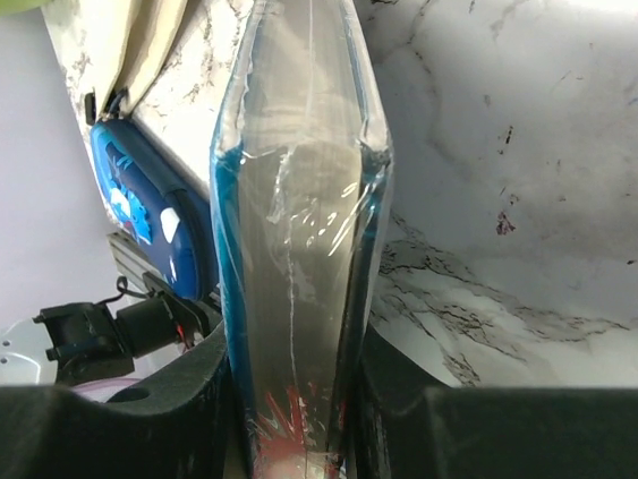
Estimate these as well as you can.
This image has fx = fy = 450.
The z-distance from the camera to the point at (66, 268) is seventy-three centimetres.
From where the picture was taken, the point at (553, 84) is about thirteen centimetres away.
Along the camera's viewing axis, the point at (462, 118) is sixteen centimetres out.
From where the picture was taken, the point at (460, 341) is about nineteen centimetres away.
